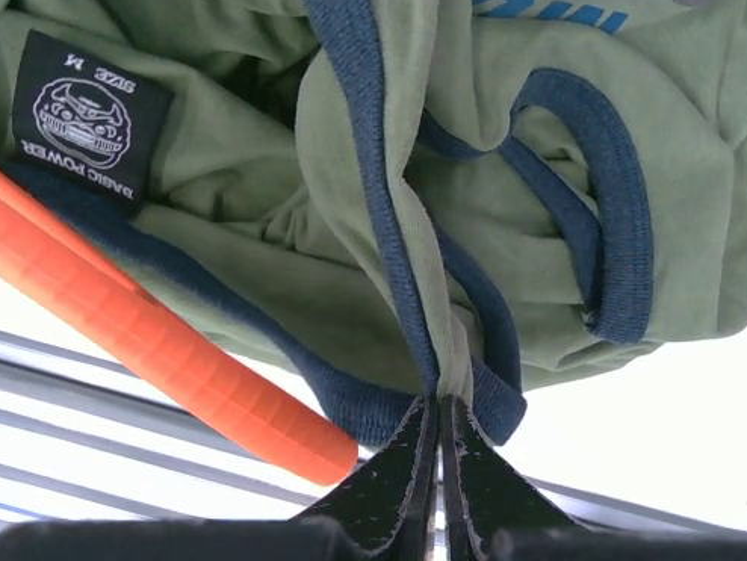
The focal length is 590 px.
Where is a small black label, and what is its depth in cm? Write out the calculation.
Pixel: (86, 118)
Opposite edges: (61, 172), (110, 63)
Span in pixels = √((110 - 61)² + (172 - 63)²) = 120 px
True span ≈ 3.7 cm
Distance from the camera = focal length × true span / span in pixels = 590 × 3.7 / 120 = 18.2 cm
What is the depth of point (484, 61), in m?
0.169
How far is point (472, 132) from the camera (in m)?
0.172
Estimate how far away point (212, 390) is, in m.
0.143
